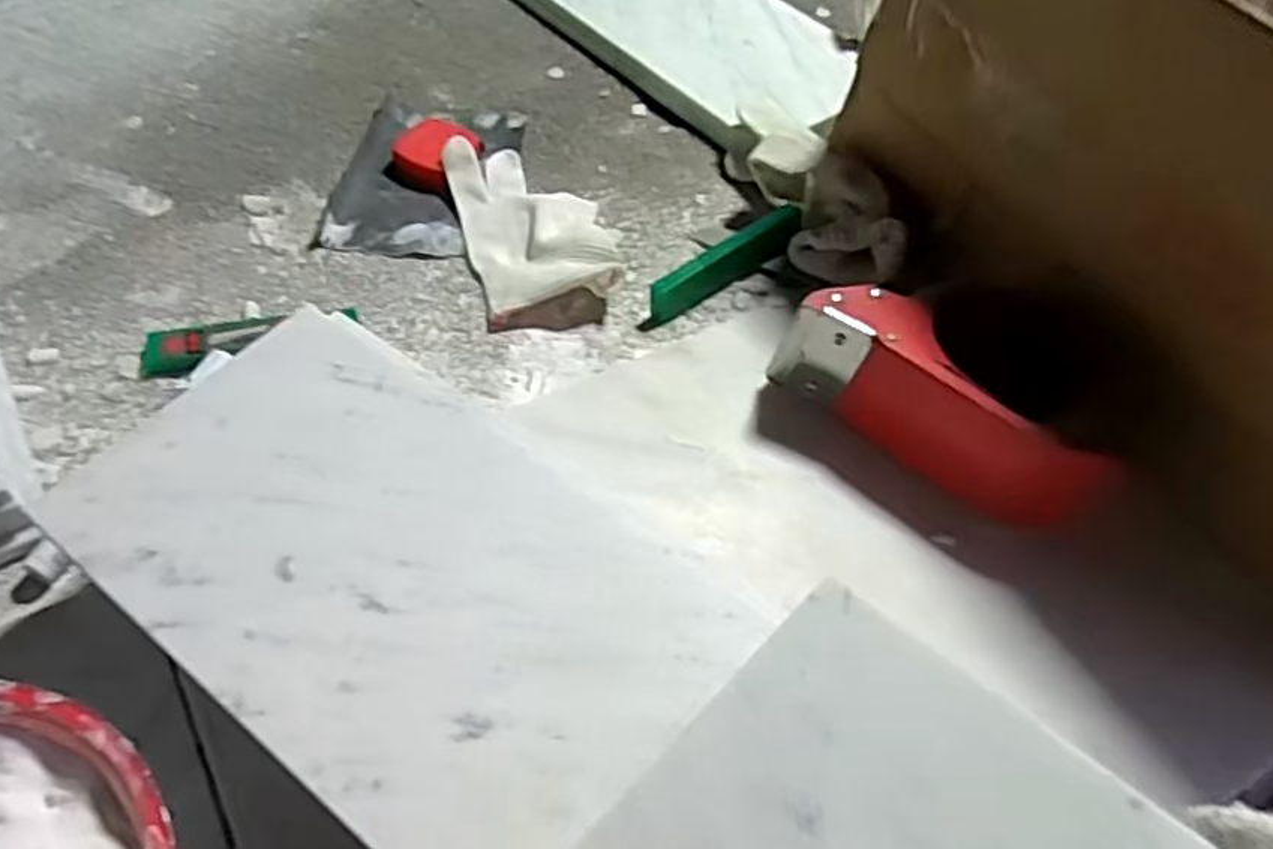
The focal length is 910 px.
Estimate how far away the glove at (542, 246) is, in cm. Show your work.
Opposite edges: (512, 149), (512, 329)
True span ≈ 11.2 cm
Apparent span = 329 − 149 = 180 px
Depth = focal length × true span / apparent span = 910 × 11.2 / 180 = 56.6 cm
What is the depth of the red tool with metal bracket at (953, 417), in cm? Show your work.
Opposite edges: (798, 308), (1097, 499)
True span ≈ 17.2 cm
Apparent span = √((1097 − 798)² + (499 − 308)²) = 355 px
Depth = focal length × true span / apparent span = 910 × 17.2 / 355 = 44.1 cm
